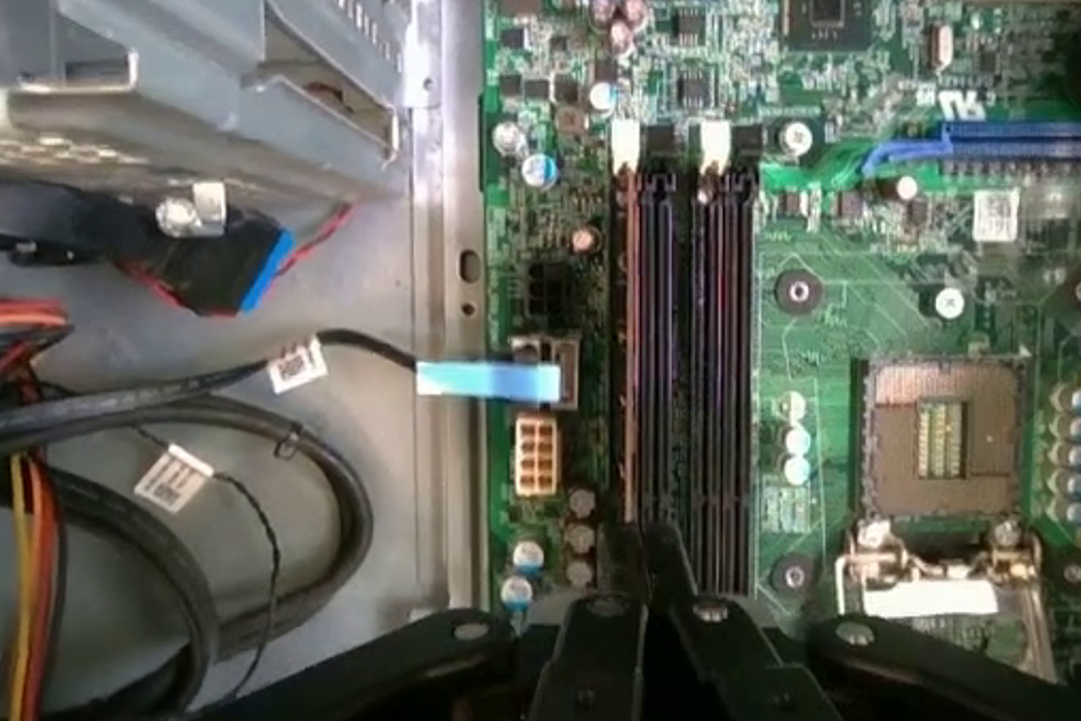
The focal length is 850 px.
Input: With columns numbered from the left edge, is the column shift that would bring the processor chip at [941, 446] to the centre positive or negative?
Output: Negative.
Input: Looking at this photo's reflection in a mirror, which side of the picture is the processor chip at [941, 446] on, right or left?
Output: Left.
